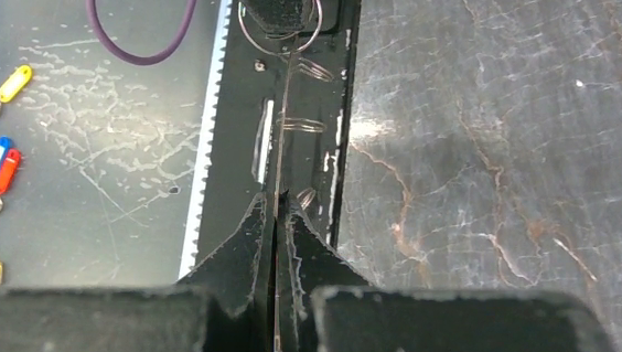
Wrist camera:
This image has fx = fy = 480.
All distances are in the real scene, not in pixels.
The estimated distance from pixel [436, 169] to pixel [115, 128] is 12 in.
The distance between the lens and pixel [571, 162] is 13 in.
Measured point to point, pixel [474, 107] and pixel [108, 236] are 13 in apart.
The depth of pixel [324, 61] is 16 in.
The z-distance from the camera to pixel [436, 169] is 14 in.
